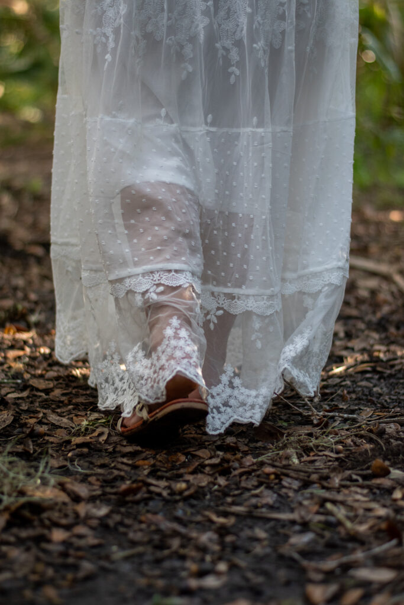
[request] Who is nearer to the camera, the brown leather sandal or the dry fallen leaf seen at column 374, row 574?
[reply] dry fallen leaf
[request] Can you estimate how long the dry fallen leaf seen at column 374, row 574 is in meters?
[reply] 0.046
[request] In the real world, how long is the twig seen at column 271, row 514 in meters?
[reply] 0.123
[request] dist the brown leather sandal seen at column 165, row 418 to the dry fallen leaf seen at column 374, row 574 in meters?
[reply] 0.315
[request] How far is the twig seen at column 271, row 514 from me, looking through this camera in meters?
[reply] 0.986
